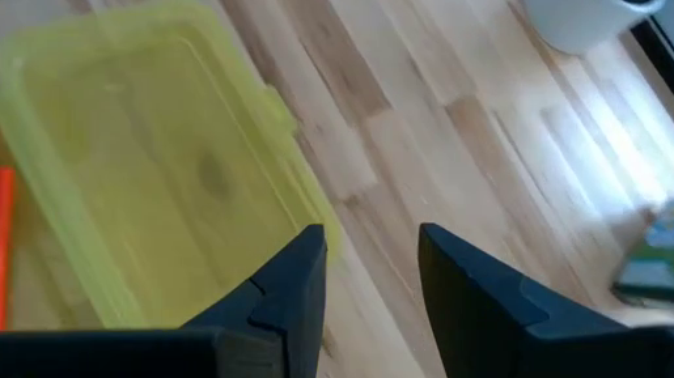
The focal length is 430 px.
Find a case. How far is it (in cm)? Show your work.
Location: (160, 156)
Edges: (40, 205), (282, 100)
Size in the image = √((282 - 40)² + (205 - 100)²) = 264 px
Real size ≈ 17.3 cm
Distance = focal length × real size / size in the image = 430 × 17.3 / 264 = 28.2 cm
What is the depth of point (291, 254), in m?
0.09
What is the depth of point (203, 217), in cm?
28.7
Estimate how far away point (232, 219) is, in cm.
29.3
